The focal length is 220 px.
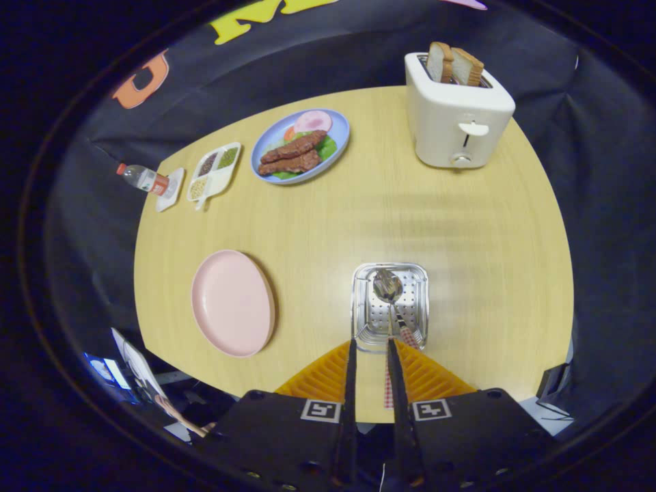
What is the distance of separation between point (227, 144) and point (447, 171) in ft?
1.796

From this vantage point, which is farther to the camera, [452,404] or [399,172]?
[399,172]

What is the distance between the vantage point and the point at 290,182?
14.34 inches

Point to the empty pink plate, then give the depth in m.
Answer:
(232, 303), 0.366 m

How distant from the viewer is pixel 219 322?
1.198 ft

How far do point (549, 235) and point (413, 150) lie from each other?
0.303 metres

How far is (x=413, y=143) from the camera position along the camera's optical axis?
1.101ft

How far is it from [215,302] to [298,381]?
36.0cm

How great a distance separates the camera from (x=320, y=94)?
1.659 feet

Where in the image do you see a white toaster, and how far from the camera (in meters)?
(456, 116), 0.178 meters

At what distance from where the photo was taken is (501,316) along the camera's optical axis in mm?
233

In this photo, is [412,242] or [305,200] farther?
[305,200]

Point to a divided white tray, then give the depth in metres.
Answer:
(214, 172), 0.450 metres

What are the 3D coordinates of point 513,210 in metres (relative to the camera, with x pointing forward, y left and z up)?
(0.261, -0.297, 0.071)

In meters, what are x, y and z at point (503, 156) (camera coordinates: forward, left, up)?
(0.280, -0.313, 0.203)

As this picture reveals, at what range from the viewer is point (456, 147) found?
237mm

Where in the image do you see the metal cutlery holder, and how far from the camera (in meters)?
[374,314], 0.282 meters

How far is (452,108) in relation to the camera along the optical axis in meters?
0.169

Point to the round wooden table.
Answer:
[480, 232]

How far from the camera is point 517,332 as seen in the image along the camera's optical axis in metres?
0.215

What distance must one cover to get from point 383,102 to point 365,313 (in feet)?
1.592

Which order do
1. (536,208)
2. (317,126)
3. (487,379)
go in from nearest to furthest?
(487,379) < (536,208) < (317,126)

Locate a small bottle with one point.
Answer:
[142, 178]
